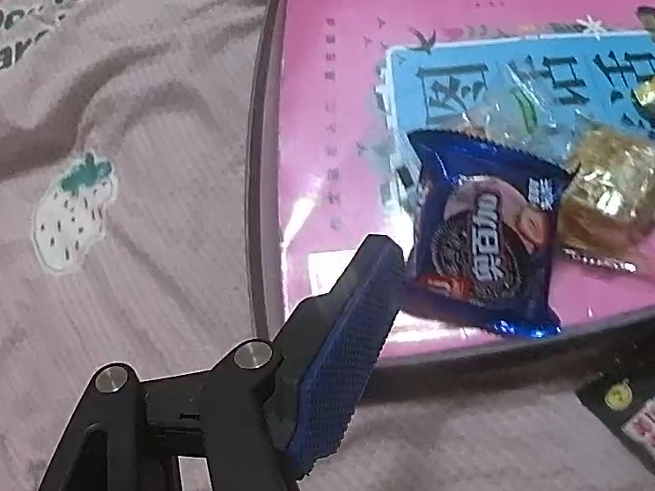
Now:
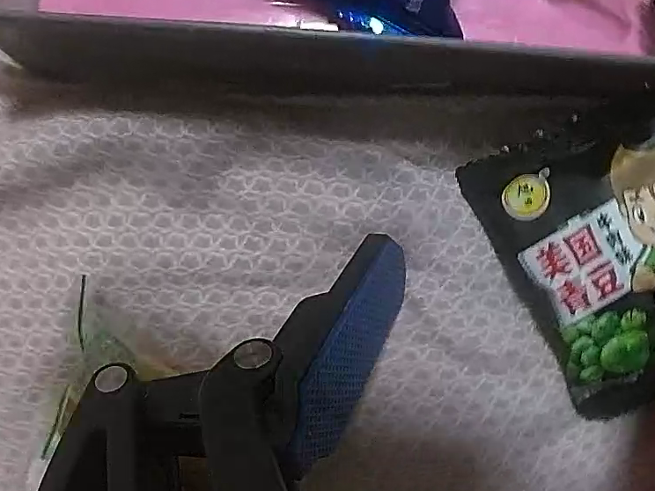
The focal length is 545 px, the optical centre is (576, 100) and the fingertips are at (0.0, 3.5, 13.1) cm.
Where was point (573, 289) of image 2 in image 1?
out of view
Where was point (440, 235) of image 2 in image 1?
[575, 429]
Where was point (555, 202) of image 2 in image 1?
[636, 395]
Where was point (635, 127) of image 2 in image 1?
out of view
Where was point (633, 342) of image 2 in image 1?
out of view
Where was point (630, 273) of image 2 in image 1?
out of view
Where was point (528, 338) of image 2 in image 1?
[640, 472]
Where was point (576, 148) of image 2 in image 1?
[639, 363]
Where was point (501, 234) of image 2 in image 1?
[610, 420]
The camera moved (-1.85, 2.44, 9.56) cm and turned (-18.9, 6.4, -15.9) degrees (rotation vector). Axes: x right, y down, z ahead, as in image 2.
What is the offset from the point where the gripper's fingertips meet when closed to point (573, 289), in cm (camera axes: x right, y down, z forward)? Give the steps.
In image 1: out of view, so can't triangulate
Estimated depth ≈ 11.6 cm
Right of the camera ≈ -0.1 cm
Down from the camera ≈ 4.2 cm
From the fingertips = (right, down, depth) - fingertips = (-0.1, 4.2, 11.6) - (0.0, 3.5, 13.1) = (-0.1, 0.7, -1.5) cm
Is that point where the fingertips would close? yes
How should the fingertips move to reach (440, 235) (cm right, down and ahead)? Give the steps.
In image 1: (575, 429)
Lens distortion: too large to triangulate
Estimated depth ≈ 11.7 cm
Right of the camera = (x - centre x) × depth / focal length = (440 - 576) × 11.7 / 545 = -2.9 cm
Down from the camera = (y - centre y) × depth / focal length = (235 - 100) × 11.7 / 545 = 2.9 cm
From the fingertips = (right, down, depth) - fingertips = (-2.9, 2.9, 11.7) - (0.0, 3.5, 13.1) = (-2.9, -0.6, -1.4) cm
Is that point where the fingertips would close? maybe
